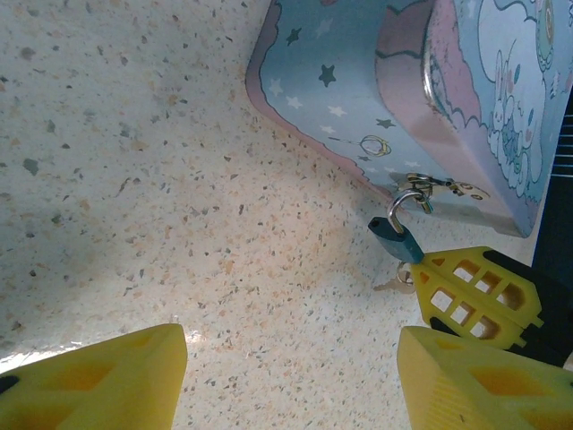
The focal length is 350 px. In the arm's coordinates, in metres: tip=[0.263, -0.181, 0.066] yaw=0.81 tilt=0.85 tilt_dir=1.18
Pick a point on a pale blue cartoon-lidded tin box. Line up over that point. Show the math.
Pale blue cartoon-lidded tin box: at (436, 96)
Spot straight below the gripper: (184, 284)
Gap right in the picture ≈ 0.034 m
Gap up in the picture ≈ 0.064 m
Picture right, in the arm's axes = (cos(yaw), sin(yaw)) = (cos(0.81), sin(0.81)) = (0.689, 0.724)
Picture up, in the arm's axes = (-sin(yaw), cos(yaw)) = (-0.724, 0.689)
Move = gap right × picture right + gap up × picture up = 0.034 × (0.689, 0.724) + 0.064 × (-0.724, 0.689) = (-0.023, 0.069) m
Goal = tip + move = (0.263, -0.181) + (-0.023, 0.069) = (0.240, -0.112) m
Length of the move = √((-0.023)² + 0.069²) = 0.073 m
Lined up already (within 0.02 m)? 0.073 ≥ 0.02, so no
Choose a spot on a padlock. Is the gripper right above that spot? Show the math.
Padlock: at (397, 239)
Spot straight below the gripper: (184, 284)
Gap right in the picture ≈ 0.102 m
Gap up in the picture ≈ 0.005 m
Picture right, in the arm's axes = (cos(yaw), sin(yaw)) = (cos(0.81), sin(0.81)) = (0.689, 0.724)
Picture up, in the arm's axes = (-sin(yaw), cos(yaw)) = (-0.724, 0.689)
Move = gap right × picture right + gap up × picture up = 0.102 × (0.689, 0.724) + 0.005 × (-0.724, 0.689) = (0.067, 0.077) m
Goal = tip + move = (0.263, -0.181) + (0.067, 0.077) = (0.330, -0.104) m
Length of the move = √(0.067² + 0.077²) = 0.102 m
Lined up (within 0.02 m)? 0.102 ≥ 0.02, so no
